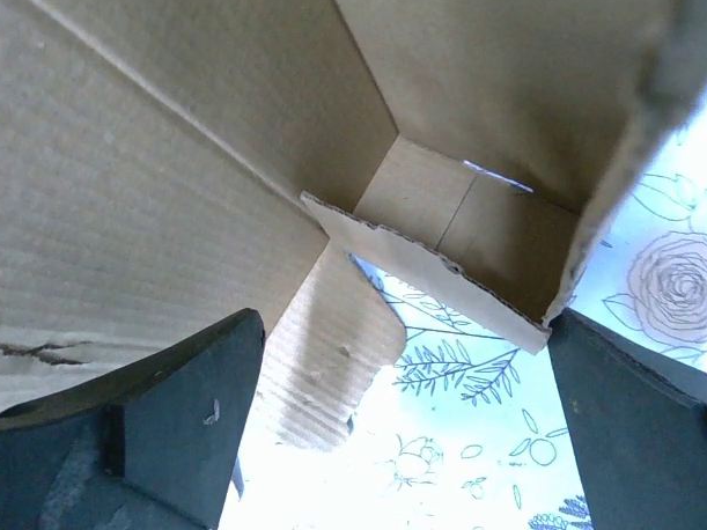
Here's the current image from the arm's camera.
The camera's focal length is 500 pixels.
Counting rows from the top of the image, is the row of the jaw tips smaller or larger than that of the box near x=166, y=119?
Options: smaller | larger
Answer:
larger
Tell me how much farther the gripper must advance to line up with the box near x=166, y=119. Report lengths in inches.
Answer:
0.3in
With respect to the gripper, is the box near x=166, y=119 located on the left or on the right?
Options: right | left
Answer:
left
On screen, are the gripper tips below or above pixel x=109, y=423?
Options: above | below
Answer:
above
